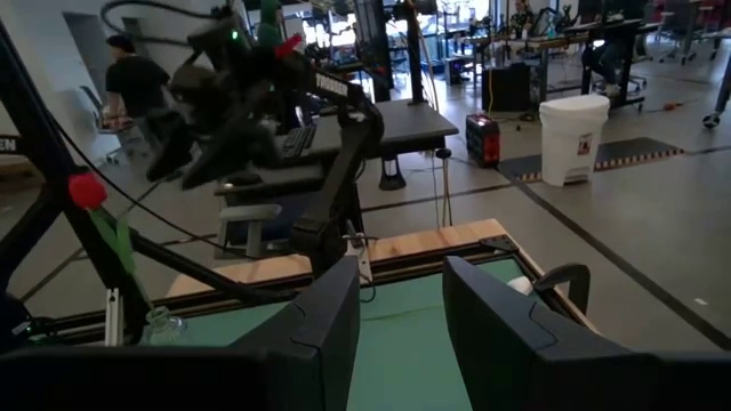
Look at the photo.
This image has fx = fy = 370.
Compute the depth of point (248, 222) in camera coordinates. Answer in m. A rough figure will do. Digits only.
1.5
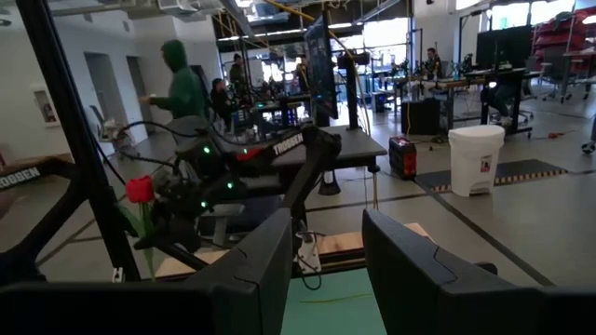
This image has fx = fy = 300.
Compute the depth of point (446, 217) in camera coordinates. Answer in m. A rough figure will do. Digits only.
2.6
